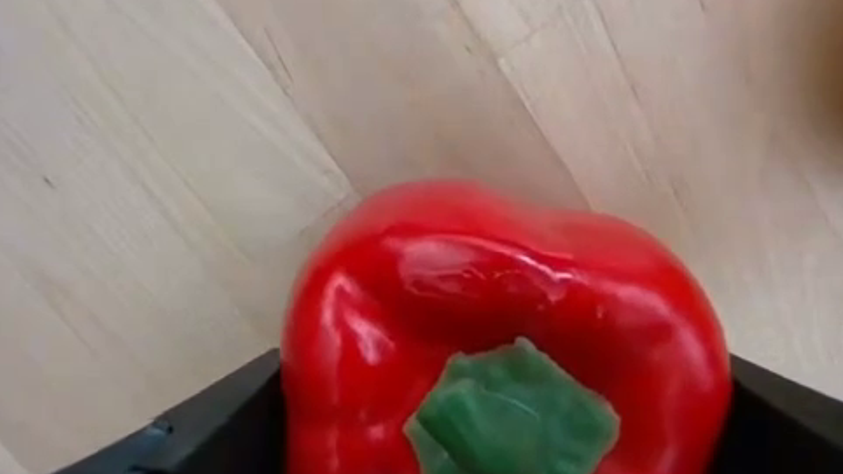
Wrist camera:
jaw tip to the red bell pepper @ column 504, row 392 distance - 2.9 centimeters.
